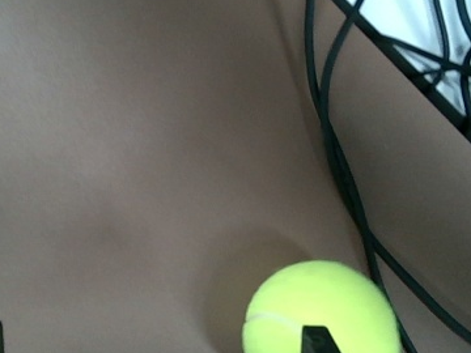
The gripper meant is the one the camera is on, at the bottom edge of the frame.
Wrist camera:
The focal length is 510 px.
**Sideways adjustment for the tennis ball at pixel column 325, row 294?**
right: 6.5 cm

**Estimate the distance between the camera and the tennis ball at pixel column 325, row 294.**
20.3 cm

